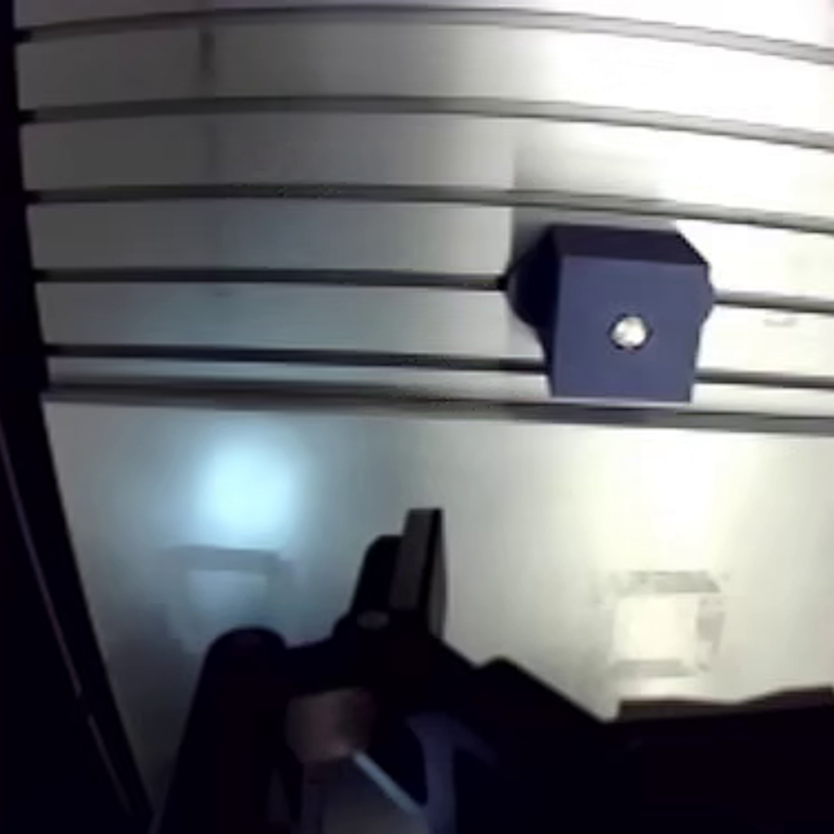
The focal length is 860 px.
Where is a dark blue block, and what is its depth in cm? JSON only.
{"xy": [599, 276], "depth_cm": 40.8}
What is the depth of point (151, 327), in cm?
48.4
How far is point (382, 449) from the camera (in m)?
0.514
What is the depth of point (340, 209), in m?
0.457
